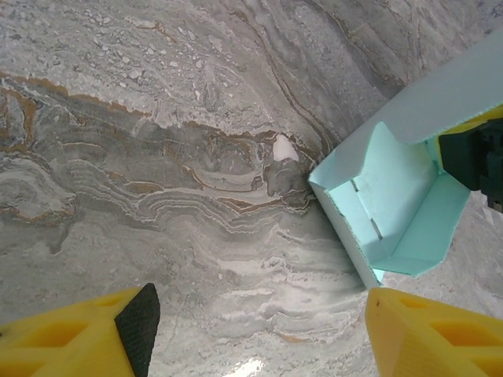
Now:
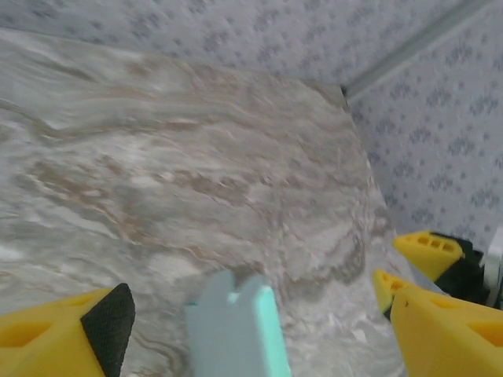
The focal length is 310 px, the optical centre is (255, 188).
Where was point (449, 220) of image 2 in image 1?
out of view
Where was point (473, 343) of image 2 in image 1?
on the gripper
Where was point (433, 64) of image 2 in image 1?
out of view
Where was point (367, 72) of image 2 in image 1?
out of view
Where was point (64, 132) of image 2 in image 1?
out of view
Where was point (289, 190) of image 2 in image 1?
[425, 23]
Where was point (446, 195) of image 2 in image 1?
out of view
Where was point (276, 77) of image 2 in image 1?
out of view
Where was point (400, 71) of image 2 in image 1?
out of view
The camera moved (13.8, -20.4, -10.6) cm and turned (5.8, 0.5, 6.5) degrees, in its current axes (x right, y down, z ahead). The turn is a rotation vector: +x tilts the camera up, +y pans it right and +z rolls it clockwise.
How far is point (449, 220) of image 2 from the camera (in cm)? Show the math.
Match in image 1: out of view, so can't triangulate
Estimated depth ≈ 65.9 cm
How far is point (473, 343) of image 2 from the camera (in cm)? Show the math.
Match in image 1: it moves with the camera, so can't triangulate
Estimated depth ≈ 5.9 cm
